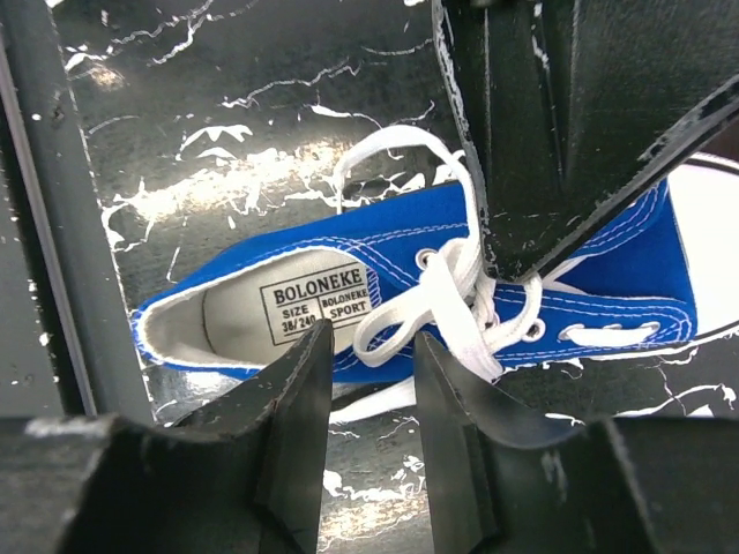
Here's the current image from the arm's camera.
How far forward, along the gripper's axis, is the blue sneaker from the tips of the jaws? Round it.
2 centimeters.
